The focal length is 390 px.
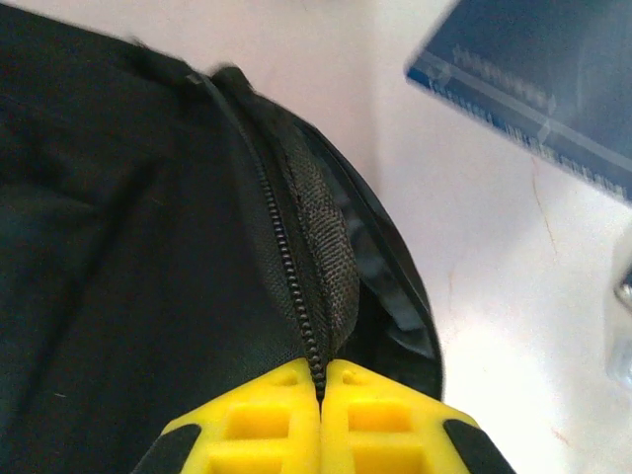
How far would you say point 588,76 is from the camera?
0.523 ft

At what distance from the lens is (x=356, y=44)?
1.136 feet

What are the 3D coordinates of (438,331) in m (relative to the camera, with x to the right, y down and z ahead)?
(0.092, 0.073, 0.293)

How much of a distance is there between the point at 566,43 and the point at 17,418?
1.147 ft

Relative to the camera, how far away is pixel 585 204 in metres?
0.345

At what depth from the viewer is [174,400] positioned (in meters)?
0.246

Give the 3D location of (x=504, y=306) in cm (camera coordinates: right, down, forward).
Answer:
(14.9, 5.7, 30.7)

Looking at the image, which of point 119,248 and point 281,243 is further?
point 119,248

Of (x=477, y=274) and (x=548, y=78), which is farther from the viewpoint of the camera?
(x=477, y=274)

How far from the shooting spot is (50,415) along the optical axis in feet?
0.767

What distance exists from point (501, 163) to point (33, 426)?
393mm

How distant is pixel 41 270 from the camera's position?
0.248 meters

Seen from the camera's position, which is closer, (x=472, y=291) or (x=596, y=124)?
(x=596, y=124)

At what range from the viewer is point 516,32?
169 mm

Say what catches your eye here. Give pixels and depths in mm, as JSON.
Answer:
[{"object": "zipper", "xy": [286, 267], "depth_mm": 98}]

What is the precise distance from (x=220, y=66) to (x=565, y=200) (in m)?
0.313

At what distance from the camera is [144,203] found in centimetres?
27.6

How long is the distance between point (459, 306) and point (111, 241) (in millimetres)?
261
